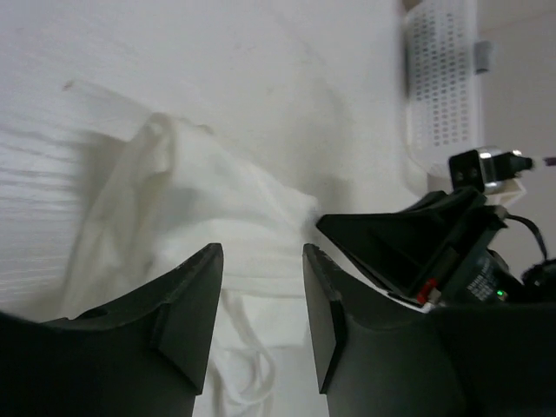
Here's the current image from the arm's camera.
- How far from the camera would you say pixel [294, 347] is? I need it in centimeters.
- 27.1 centimeters
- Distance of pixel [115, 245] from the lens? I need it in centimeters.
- 15.2 centimeters
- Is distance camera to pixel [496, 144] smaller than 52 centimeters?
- nope
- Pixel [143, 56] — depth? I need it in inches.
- 6.6 inches
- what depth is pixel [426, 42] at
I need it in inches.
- 22.6 inches
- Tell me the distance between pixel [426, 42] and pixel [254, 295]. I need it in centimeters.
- 56.2 centimeters
